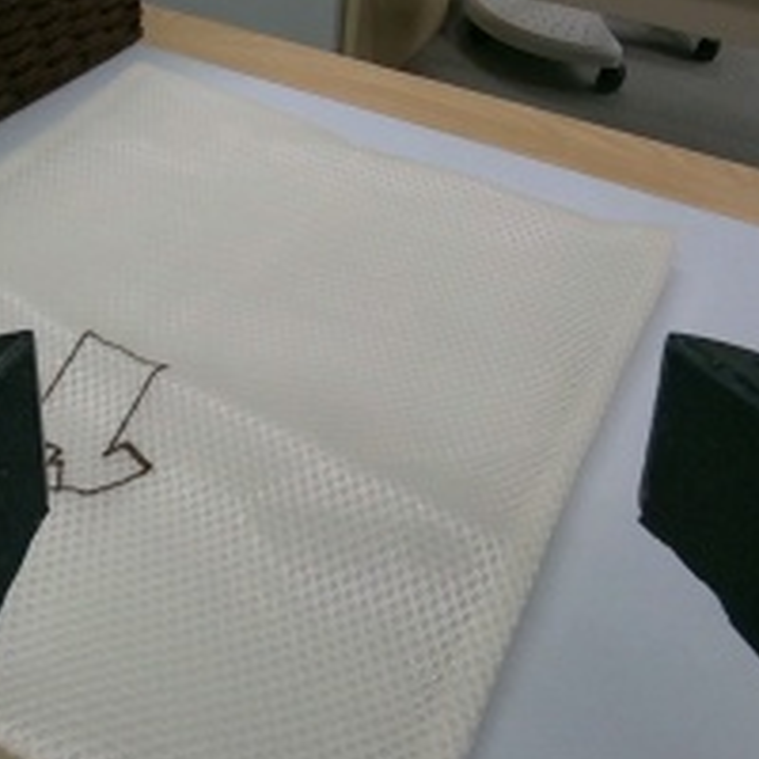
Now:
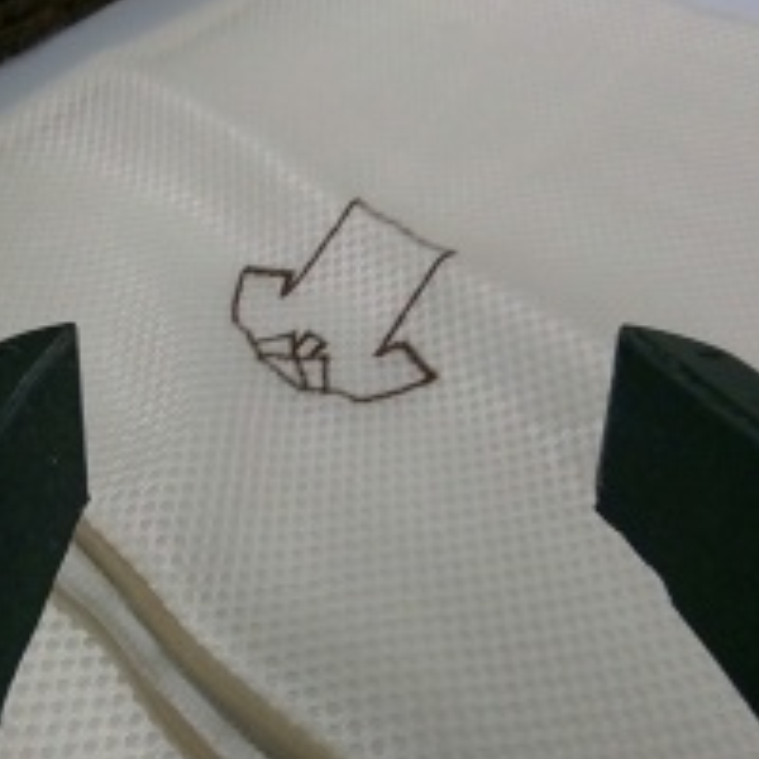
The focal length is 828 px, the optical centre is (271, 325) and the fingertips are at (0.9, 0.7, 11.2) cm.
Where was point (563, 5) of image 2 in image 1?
[273, 158]
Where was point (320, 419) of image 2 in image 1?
[54, 511]
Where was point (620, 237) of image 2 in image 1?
[304, 340]
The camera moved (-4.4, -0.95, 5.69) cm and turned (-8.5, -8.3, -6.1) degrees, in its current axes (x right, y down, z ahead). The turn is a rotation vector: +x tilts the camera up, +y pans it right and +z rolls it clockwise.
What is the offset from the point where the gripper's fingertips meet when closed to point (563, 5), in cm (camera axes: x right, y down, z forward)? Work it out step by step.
In image 1: (273, 158)
Lens distortion: small
Corrected for the turn = (273, 158) rotated by (8.5, 8.3, 6.1) degrees = (422, 30)
Parallax in x = 422 - 563 = -141 px
Pixels from centre = 422 - 271 = 151 px
Depth = (focal length * move right - pixels from centre * move ahead) / parallax = (828 * (-4.4) - 151 * 5.69) / (-141) = (-3643.2 - 859.19) / (-141) = -4502.39 / (-141) = 31.9 cm
Right of the camera = (x - centre x) * depth / focal length = (563 - 271) * 31.9 / 828 = 11.2 cm
Down from the camera = (y - centre y) * depth / focal length = (5 - 325) * 31.9 / 828 = -12.3 cm
Offset = (right, down, depth) - fingertips = (11.2, -12.3, 31.9) - (0.9, 0.7, 11.2) = (10.3, -13.0, 20.7) cm
Would closing now pinch that exact spot? no
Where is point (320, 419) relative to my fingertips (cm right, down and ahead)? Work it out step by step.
In image 1: (54, 511)
Lens distortion: small
Corrected for the turn = (54, 511) rotated by (8.5, 8.3, 6.1) degrees = (170, 365)
Parallax in x = 170 - 320 = -150 px
Pixels from centre = 170 - 271 = -101 px
Depth = (focal length * move right - pixels from centre * move ahead) / parallax = (828 * (-4.4) - (-101) * 5.69) / (-150) = (-3643.2 - (-574.69)) / (-150) = -3068.51 / (-150) = 20.5 cm
Right of the camera = (x - centre x) * depth / focal length = (320 - 271) * 20.5 / 828 = 1.2 cm
Down from the camera = (y - centre y) * depth / focal length = (419 - 325) * 20.5 / 828 = 2.3 cm
Offset = (right, down, depth) - fingertips = (1.2, 2.3, 20.5) - (0.9, 0.7, 11.2) = (0.3, 1.6, 9.3) cm
Would closing now pinch that exact spot? no
